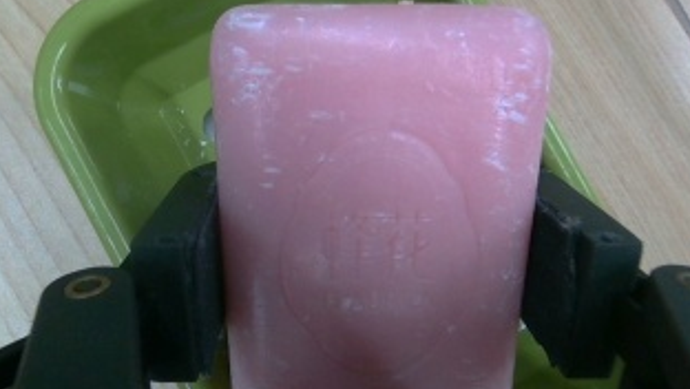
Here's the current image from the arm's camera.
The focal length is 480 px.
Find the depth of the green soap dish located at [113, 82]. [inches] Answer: 4.0 inches
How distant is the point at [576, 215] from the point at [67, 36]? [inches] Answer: 3.8 inches
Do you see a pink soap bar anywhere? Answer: yes
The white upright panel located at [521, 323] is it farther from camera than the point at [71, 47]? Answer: I can't tell, because I don't see any white upright panel.
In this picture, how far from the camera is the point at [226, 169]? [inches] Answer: 2.8 inches
